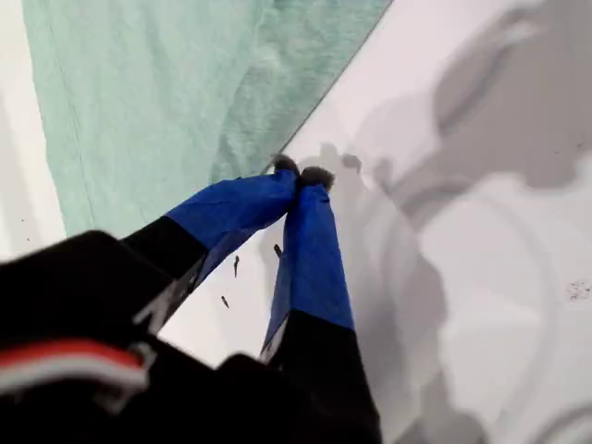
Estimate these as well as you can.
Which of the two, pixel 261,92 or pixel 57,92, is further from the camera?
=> Pixel 57,92.
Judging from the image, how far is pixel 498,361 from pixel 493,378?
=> 0.008 m.
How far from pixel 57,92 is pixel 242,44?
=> 0.165 m.
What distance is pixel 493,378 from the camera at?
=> 0.188 m.
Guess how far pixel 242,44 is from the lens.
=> 0.238 m.
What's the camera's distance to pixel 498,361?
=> 0.187 m.
